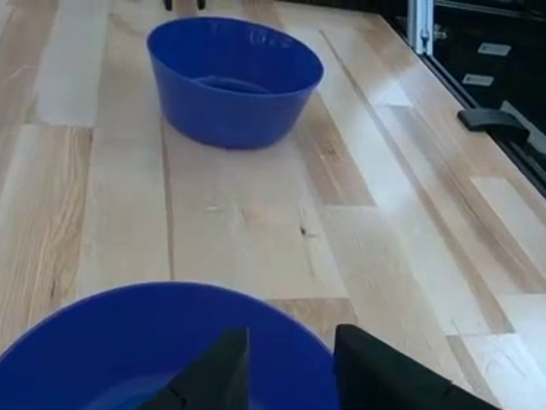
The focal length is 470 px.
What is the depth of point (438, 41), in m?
0.61
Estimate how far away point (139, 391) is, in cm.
18.5
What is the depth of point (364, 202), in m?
0.30
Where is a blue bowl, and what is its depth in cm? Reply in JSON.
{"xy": [238, 73], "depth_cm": 37.7}
